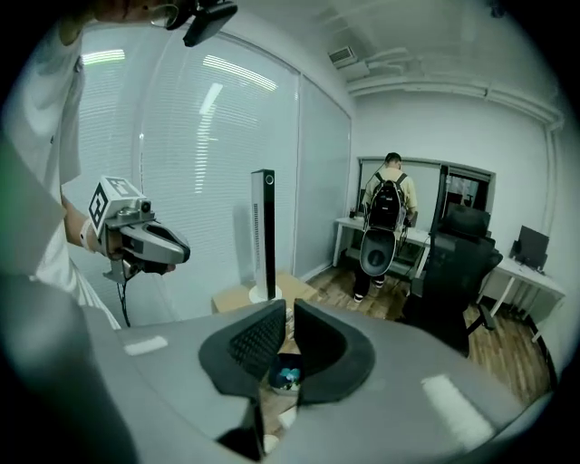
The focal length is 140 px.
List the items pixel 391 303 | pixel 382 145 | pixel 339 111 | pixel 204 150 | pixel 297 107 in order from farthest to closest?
1. pixel 382 145
2. pixel 339 111
3. pixel 391 303
4. pixel 297 107
5. pixel 204 150

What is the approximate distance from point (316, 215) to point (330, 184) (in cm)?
45.5

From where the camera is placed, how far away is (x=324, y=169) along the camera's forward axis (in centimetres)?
151.0

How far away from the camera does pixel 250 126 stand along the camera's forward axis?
2.691 ft

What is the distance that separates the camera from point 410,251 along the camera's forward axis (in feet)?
6.57

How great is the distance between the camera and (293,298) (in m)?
0.97

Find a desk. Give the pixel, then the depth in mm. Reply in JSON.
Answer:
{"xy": [348, 223], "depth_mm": 1810}

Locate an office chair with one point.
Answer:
(457,271)

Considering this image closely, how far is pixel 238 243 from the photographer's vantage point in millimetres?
1002

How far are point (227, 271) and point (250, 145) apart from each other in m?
0.95

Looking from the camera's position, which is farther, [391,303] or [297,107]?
[391,303]

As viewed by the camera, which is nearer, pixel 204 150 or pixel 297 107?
pixel 204 150

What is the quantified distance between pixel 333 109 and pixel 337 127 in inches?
9.60

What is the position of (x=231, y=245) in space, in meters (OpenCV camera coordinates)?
(-0.423, 0.083, 0.965)

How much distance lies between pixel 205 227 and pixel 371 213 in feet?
4.50

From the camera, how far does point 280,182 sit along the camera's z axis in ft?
3.70

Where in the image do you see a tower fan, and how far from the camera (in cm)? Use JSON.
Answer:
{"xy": [264, 236], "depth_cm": 78.3}

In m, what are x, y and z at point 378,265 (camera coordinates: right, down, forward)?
(0.856, 0.301, 1.175)

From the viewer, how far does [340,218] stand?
202.7 centimetres

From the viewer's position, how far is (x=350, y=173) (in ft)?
6.55

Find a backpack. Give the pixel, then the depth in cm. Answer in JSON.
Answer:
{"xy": [388, 214], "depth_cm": 106.6}
